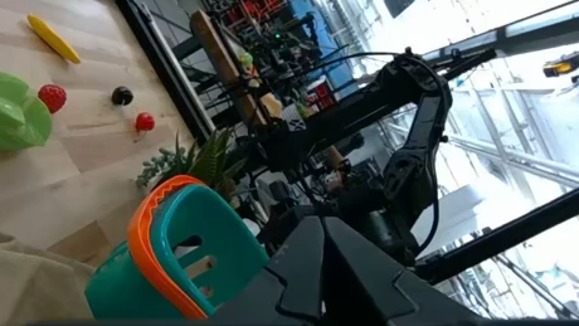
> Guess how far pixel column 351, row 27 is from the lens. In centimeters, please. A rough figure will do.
around 464 cm
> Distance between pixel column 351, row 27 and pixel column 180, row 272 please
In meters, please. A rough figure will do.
around 4.73 m
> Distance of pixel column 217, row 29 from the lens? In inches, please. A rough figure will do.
around 74 in
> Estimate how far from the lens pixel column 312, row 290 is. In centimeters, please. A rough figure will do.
around 7 cm
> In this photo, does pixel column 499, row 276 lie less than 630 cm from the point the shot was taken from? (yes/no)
yes
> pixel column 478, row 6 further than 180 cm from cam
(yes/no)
yes
